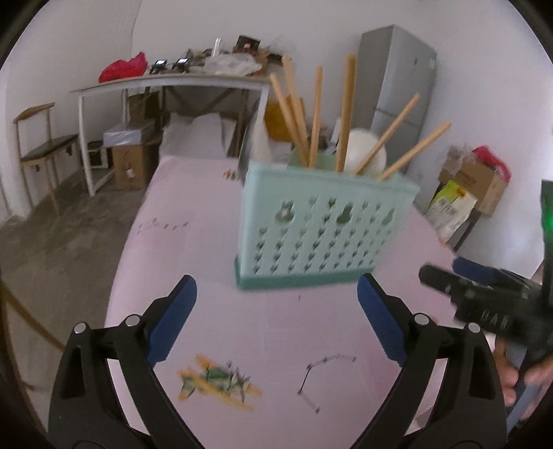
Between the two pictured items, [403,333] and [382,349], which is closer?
[403,333]

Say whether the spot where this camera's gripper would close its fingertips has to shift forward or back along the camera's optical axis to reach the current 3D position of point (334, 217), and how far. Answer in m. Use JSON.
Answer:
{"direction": "forward", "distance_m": 0.086}

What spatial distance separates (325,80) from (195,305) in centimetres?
230.3

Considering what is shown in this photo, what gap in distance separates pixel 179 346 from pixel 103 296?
0.71m

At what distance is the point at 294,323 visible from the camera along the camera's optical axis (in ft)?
0.77

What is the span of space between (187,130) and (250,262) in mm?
1373

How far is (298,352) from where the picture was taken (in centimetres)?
20.2

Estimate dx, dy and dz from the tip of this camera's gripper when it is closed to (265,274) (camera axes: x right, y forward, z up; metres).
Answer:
(-0.013, 0.114, -0.030)

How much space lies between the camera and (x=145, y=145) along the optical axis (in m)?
1.09

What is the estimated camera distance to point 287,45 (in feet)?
5.14

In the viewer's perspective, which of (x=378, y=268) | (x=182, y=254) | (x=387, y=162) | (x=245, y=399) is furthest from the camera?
(x=387, y=162)

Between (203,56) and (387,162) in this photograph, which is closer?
(203,56)

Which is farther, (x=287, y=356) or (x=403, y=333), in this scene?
(x=287, y=356)

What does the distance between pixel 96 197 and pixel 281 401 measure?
4.979ft

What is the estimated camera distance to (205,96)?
63.43 inches

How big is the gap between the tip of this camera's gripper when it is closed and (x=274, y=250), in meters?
0.09

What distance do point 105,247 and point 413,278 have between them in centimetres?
115.9

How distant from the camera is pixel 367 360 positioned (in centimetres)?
19.8

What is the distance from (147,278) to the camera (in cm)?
23.3

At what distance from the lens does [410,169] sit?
1.86m

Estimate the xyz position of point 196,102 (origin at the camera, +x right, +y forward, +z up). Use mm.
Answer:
(-736, 1622, 1068)

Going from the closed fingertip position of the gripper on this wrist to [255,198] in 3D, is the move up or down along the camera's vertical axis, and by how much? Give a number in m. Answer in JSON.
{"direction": "up", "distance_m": 0.053}

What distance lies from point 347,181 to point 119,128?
1452mm

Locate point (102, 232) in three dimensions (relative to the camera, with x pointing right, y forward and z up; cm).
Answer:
(-90.6, 82.2, -6.8)

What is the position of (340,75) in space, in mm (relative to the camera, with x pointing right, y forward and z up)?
(672, 1794, 1524)

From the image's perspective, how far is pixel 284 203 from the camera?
192 millimetres

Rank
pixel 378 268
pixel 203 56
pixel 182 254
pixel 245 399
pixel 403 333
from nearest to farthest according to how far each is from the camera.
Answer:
pixel 403 333 < pixel 245 399 < pixel 182 254 < pixel 378 268 < pixel 203 56
